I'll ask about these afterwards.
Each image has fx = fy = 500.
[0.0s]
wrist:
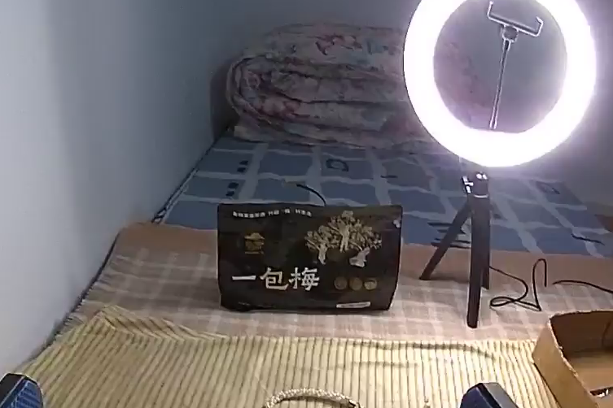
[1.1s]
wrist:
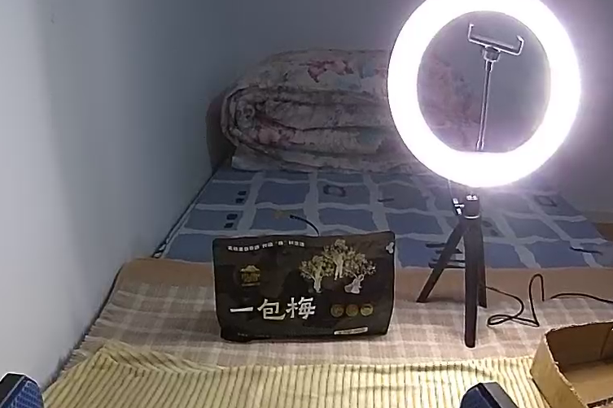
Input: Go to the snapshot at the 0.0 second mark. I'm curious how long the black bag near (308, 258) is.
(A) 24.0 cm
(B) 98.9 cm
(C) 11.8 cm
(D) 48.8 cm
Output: A
